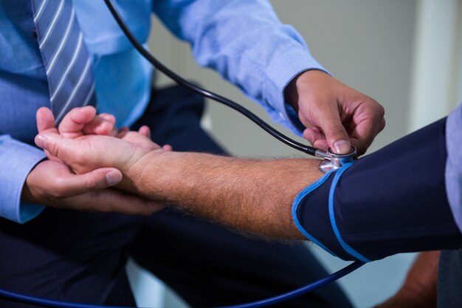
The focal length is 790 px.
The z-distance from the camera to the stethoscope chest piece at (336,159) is 993 millimetres.
